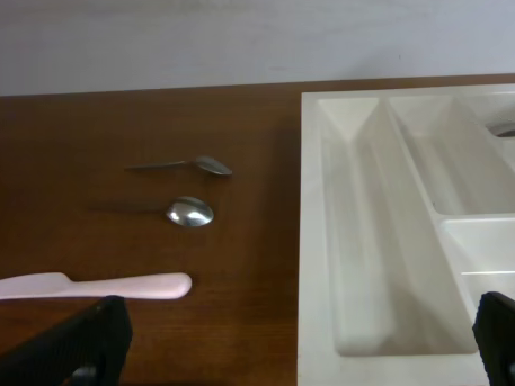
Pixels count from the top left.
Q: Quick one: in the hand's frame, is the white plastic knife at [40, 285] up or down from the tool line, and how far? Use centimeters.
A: down 12.1 centimeters
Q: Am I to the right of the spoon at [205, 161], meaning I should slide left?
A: yes
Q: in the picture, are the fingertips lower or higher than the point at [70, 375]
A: higher
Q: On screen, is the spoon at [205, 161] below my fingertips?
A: no
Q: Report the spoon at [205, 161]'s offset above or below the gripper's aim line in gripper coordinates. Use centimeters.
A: down 7.6 centimeters
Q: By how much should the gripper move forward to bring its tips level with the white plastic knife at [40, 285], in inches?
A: 5.7 inches
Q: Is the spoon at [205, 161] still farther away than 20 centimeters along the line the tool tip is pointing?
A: yes
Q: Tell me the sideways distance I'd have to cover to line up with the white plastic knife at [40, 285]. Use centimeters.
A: left 20.4 centimeters
